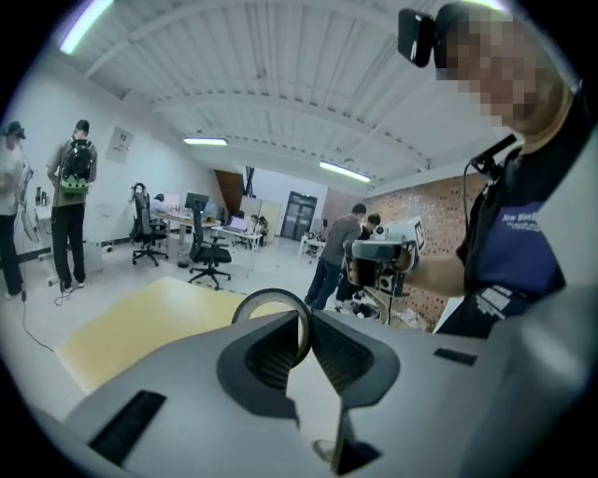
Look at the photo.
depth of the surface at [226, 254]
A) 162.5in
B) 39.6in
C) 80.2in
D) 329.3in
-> C
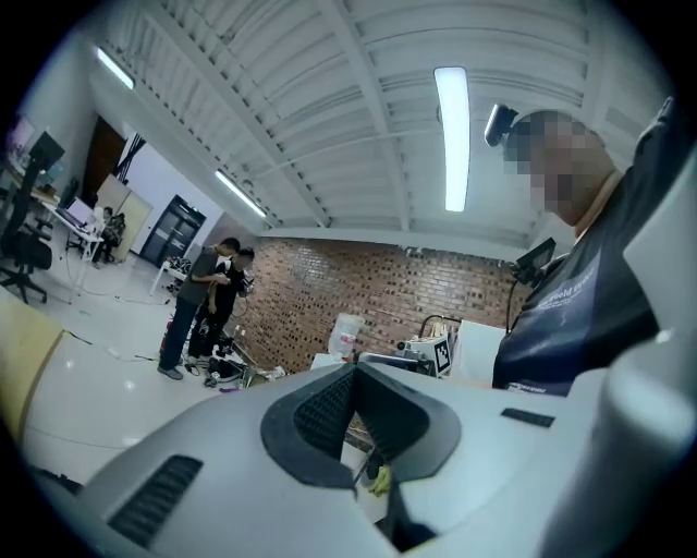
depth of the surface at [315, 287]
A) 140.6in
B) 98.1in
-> B
